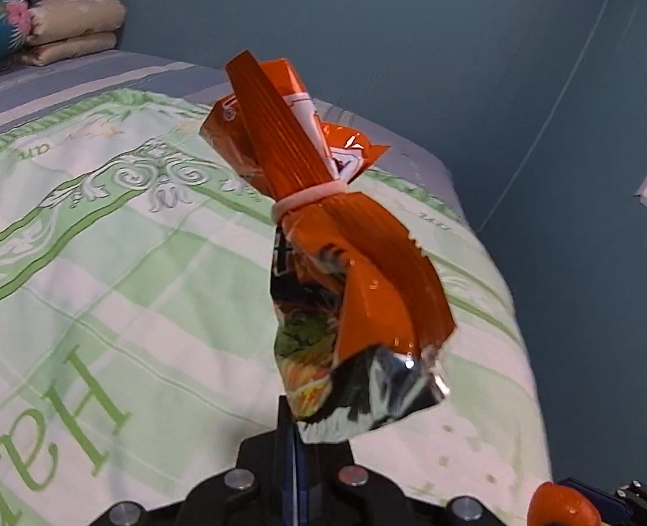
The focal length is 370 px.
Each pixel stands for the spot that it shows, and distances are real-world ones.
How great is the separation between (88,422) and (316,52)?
64.37 inches

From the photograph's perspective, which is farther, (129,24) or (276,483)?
(129,24)

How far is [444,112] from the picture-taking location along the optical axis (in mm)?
1471

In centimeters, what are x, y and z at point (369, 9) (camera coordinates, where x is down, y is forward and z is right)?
(-110.8, 129.0, 22.1)

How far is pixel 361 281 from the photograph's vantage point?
78 mm

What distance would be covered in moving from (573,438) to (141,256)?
926mm

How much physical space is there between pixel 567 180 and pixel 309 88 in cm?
114.1

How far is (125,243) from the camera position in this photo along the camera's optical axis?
35.4 centimetres

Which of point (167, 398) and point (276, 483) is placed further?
point (167, 398)

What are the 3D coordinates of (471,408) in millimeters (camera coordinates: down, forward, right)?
(144, 334, 157)

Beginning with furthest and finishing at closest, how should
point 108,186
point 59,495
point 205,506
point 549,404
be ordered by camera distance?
point 549,404, point 108,186, point 59,495, point 205,506

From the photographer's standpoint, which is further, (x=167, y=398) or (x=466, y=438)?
(x=466, y=438)

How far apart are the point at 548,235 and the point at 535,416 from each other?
0.976 metres

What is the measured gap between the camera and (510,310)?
55.1 cm

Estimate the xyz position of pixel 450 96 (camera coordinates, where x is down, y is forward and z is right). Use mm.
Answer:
(-747, 1430, 566)

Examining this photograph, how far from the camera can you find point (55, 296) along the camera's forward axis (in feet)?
0.871

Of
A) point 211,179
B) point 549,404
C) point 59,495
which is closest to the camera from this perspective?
point 59,495

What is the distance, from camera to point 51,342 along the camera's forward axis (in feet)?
0.754

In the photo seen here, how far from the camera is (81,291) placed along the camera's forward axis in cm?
28.1

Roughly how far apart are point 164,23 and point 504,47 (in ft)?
5.178

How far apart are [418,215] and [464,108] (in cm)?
109.4

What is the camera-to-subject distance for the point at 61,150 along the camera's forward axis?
0.448 meters

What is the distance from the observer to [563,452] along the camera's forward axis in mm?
635
